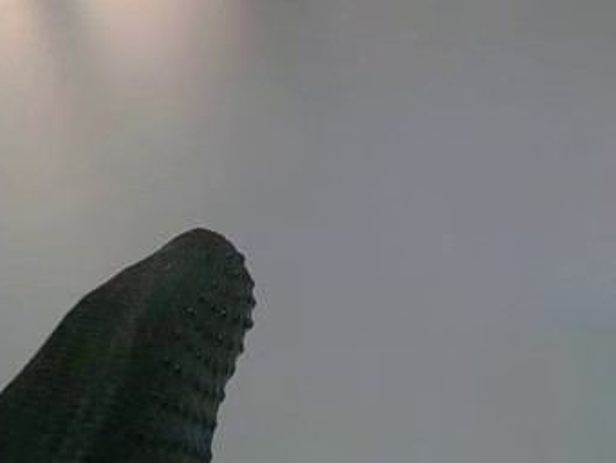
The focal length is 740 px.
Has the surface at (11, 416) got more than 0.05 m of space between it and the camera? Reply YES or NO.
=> YES
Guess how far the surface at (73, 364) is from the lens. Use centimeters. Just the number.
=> 7.0
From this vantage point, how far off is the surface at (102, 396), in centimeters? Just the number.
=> 6.6
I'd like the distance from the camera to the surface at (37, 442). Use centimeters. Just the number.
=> 6.3
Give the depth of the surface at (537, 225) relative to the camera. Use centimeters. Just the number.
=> 24.7
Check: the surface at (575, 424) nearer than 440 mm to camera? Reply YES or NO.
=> YES
